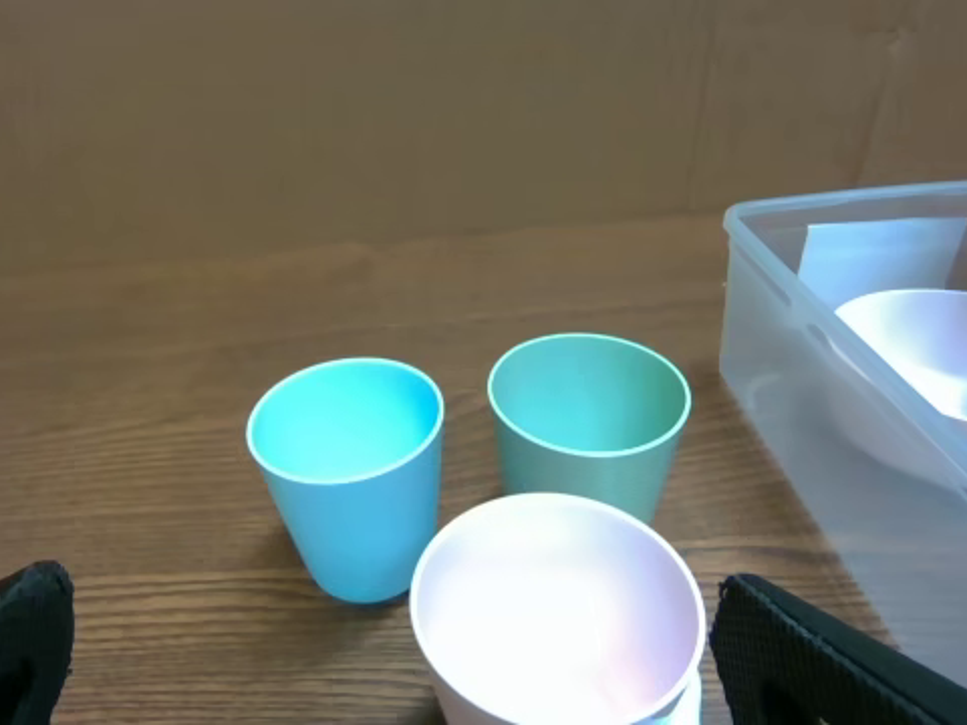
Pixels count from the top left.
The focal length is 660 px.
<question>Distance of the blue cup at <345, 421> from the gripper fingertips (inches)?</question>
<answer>7.7 in</answer>
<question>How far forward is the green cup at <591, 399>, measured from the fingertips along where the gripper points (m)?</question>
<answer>0.186 m</answer>
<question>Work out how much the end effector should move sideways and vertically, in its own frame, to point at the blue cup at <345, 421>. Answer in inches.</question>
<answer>0.9 in left, 3.1 in down</answer>
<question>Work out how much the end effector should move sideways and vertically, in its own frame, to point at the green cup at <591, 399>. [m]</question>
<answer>0.086 m right, 0.071 m down</answer>
